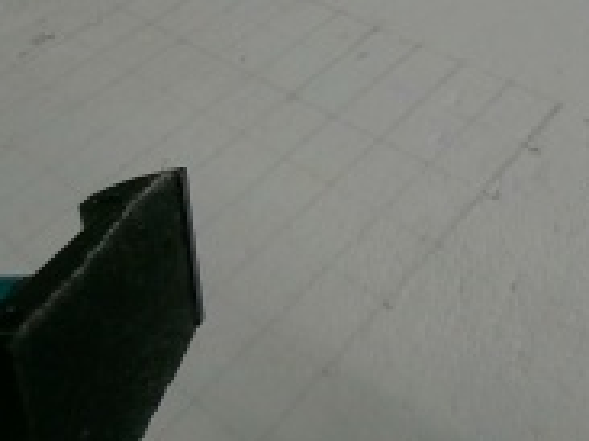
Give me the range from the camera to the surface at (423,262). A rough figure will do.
0.19 m.
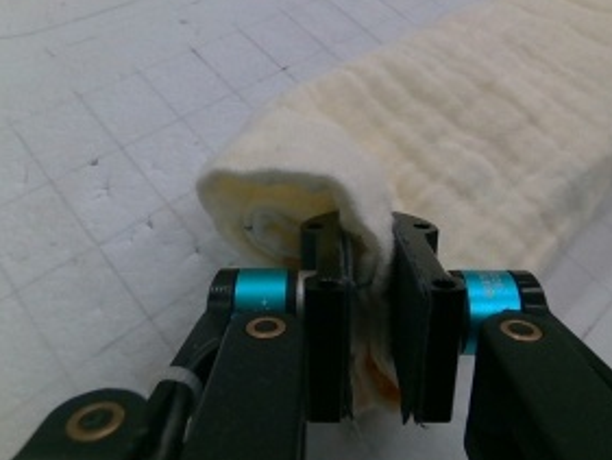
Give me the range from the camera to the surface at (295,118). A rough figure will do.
0.11 m.
